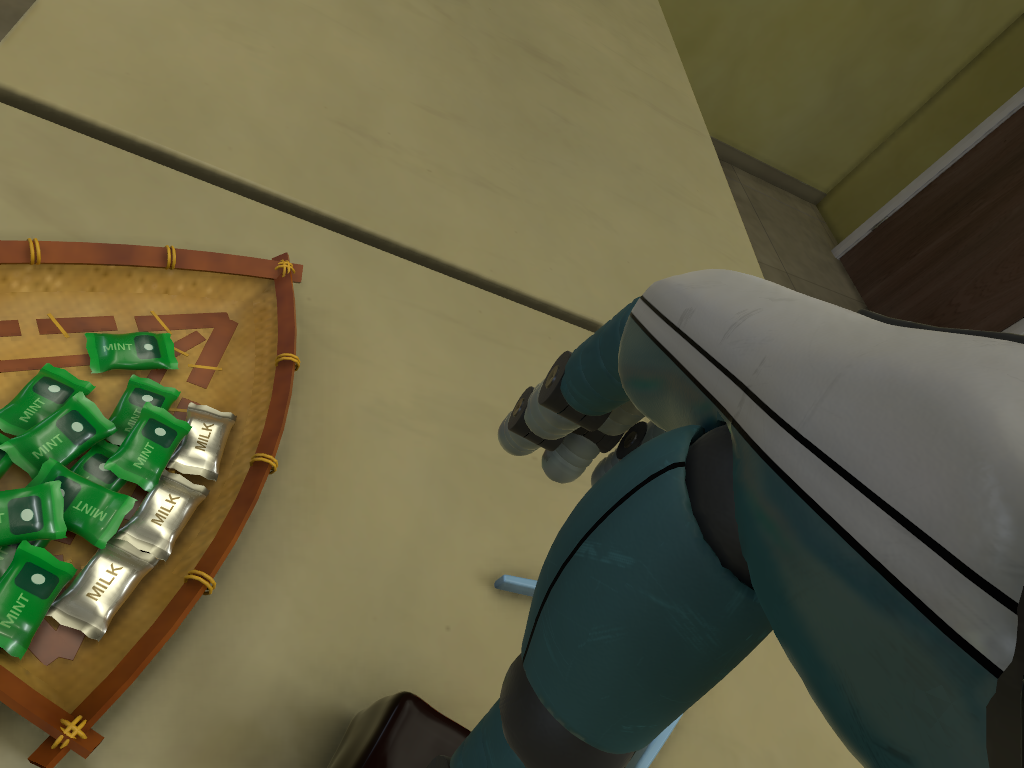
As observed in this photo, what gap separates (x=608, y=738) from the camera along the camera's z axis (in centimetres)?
9.8

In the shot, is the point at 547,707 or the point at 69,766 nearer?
the point at 547,707

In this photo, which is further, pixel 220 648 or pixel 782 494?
pixel 220 648

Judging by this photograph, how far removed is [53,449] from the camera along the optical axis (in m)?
0.323

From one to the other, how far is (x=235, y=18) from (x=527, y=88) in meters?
0.342

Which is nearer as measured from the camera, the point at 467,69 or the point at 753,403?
the point at 753,403

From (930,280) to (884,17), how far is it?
1.127 m

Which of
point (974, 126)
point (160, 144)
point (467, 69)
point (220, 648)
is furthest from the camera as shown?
point (974, 126)

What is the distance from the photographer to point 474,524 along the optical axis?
43.7cm

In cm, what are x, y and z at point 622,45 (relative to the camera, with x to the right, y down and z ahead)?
(17.2, -52.7, 109.9)

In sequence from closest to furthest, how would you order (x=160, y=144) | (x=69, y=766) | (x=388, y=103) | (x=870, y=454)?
1. (x=870, y=454)
2. (x=69, y=766)
3. (x=160, y=144)
4. (x=388, y=103)

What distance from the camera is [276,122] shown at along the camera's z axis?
0.560m

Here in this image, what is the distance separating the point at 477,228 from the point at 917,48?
11.071 feet

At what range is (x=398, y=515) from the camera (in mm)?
413

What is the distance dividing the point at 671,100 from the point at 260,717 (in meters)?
1.015

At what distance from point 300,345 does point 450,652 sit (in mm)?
208

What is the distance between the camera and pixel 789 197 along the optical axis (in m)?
3.663

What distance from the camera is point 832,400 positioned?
7.3 centimetres

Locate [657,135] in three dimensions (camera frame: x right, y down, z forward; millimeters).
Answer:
(198, -338, 960)

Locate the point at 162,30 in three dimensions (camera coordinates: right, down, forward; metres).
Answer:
(-0.273, -0.277, 0.552)

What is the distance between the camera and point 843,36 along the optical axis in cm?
301.7

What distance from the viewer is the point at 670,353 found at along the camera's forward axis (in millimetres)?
112

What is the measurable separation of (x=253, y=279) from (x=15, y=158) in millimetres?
153
